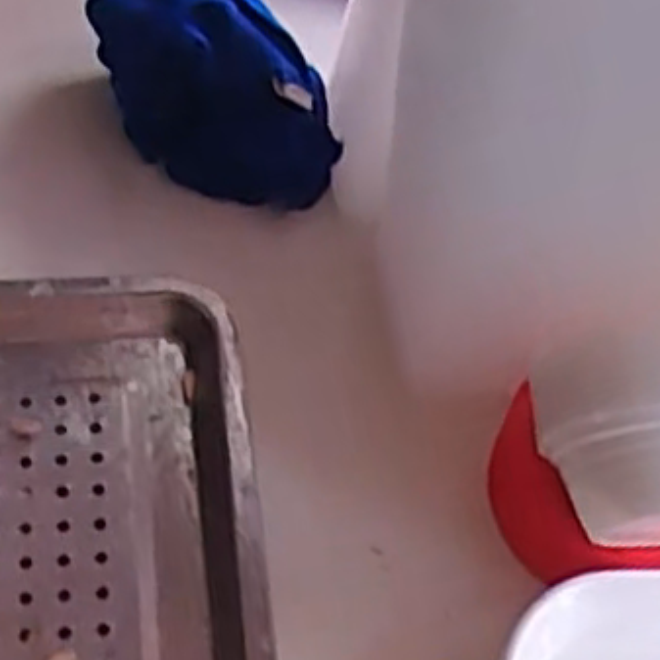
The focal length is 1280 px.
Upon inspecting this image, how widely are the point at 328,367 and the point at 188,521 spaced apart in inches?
5.97

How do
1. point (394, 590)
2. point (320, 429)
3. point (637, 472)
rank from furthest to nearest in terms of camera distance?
point (320, 429), point (394, 590), point (637, 472)

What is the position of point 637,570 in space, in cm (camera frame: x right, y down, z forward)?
(13.2, 10.3, 56.7)

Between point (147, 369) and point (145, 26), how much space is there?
8.59 inches

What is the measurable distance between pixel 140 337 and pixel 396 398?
0.471ft

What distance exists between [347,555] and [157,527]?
9.9cm

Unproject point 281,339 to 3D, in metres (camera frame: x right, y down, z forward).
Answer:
(-0.027, 0.005, 0.715)

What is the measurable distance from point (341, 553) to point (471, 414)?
0.096m

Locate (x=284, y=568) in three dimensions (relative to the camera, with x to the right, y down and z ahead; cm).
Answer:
(-2.2, 11.4, 62.5)

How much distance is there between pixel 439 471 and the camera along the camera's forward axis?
637 millimetres

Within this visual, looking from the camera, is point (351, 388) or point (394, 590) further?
point (351, 388)

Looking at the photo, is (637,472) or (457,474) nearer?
(637,472)

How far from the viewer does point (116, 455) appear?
1.925ft

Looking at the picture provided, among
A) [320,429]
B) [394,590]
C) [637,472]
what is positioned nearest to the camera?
[637,472]

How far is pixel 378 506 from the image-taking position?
634 mm

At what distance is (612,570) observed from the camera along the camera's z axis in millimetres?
565

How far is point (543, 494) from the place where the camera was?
1.980ft

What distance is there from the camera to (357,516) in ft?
2.074

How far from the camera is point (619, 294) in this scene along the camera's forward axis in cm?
63.9

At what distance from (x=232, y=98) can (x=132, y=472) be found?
0.777 ft

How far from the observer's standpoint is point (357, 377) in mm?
692

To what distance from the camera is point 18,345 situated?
609 mm

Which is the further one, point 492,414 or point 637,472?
point 492,414
